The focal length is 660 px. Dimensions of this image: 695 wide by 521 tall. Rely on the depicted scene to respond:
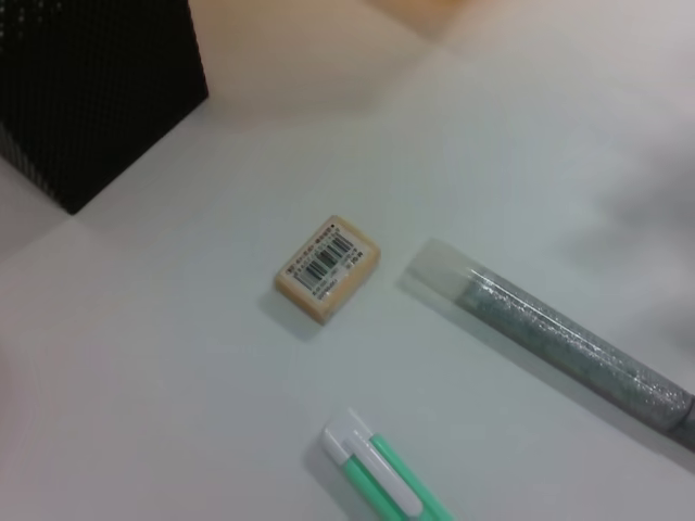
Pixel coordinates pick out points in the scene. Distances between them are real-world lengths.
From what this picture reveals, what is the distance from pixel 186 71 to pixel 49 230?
0.08 metres

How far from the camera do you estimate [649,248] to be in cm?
24.9

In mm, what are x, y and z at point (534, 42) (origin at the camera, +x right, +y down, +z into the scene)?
(83, -94, 285)

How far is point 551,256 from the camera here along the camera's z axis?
0.806ft

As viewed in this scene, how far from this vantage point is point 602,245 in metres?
0.25

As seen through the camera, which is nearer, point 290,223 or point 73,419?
point 73,419

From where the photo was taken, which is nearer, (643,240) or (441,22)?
(643,240)

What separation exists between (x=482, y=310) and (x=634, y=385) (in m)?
0.05

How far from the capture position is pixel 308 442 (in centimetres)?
21.5

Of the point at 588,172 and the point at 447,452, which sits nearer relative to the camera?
the point at 447,452

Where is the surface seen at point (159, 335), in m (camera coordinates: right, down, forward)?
(-0.062, 0.025, 0.226)

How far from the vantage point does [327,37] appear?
11.03 inches

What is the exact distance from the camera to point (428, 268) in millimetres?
241

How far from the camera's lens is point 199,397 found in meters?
0.22

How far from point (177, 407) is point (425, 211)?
0.373 feet

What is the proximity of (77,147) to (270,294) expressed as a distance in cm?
8.0

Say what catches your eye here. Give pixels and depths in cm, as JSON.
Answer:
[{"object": "eraser", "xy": [327, 268], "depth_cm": 22.5}]

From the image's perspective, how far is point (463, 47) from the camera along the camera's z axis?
0.28 meters
